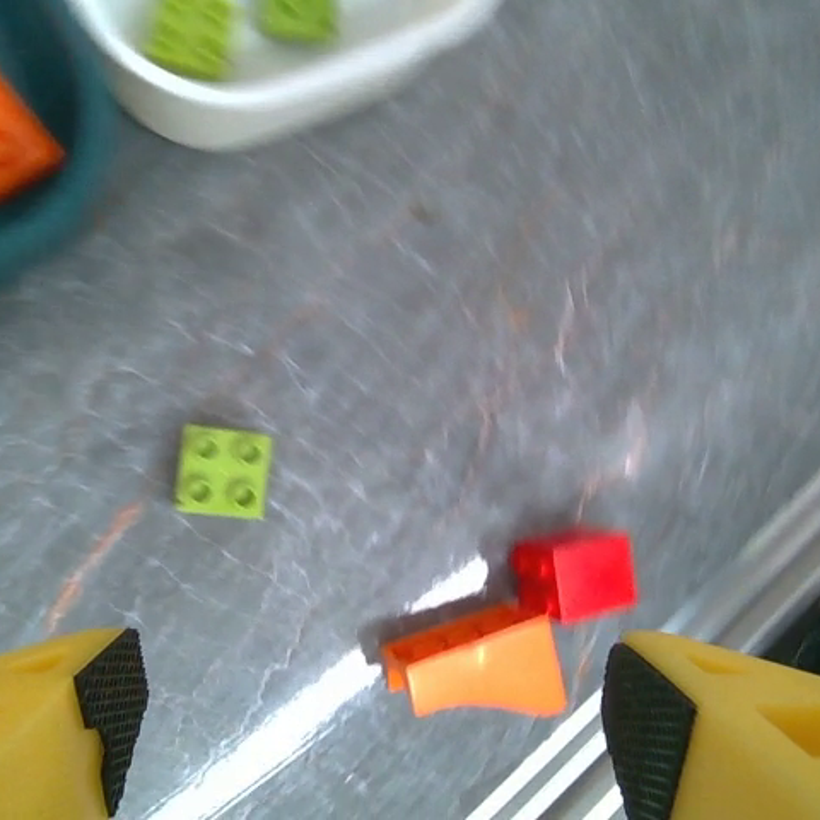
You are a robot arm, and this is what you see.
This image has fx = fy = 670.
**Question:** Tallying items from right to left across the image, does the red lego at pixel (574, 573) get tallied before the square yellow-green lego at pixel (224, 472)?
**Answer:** yes

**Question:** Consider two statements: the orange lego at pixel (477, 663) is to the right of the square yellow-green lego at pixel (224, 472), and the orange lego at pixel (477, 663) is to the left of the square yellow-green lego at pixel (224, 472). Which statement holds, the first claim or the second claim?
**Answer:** the first claim

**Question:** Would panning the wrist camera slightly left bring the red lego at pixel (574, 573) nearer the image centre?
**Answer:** no

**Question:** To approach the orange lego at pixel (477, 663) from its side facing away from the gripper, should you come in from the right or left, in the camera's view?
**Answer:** right

